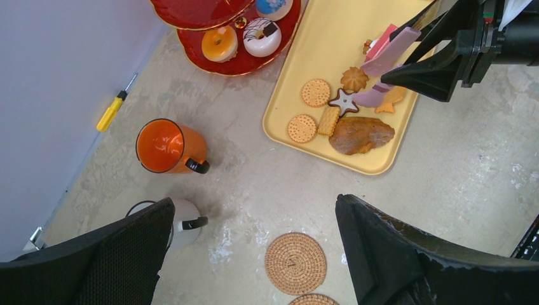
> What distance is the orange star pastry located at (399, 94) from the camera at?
Depth: 16.7 inches.
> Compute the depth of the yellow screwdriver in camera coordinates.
It's about 22.1 inches away.
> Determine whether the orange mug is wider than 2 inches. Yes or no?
Yes
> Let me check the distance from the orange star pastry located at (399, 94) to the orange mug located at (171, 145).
~15.6 inches
